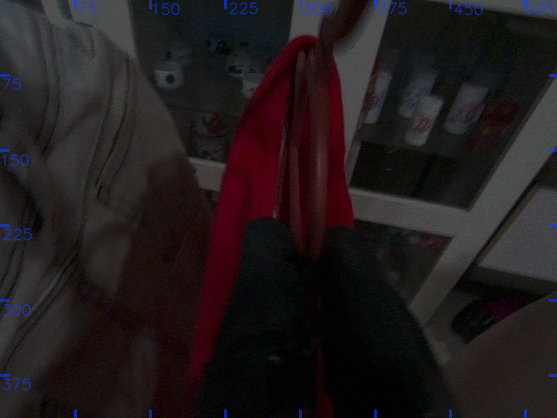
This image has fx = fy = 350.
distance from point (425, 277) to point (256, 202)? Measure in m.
0.803 meters

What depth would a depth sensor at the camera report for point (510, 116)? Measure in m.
0.624 meters

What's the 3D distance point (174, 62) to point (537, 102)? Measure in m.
0.663 meters

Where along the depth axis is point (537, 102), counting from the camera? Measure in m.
0.543 meters

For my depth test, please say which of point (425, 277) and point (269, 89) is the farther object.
point (425, 277)

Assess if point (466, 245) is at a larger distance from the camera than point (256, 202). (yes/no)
yes

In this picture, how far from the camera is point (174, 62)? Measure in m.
0.731 meters

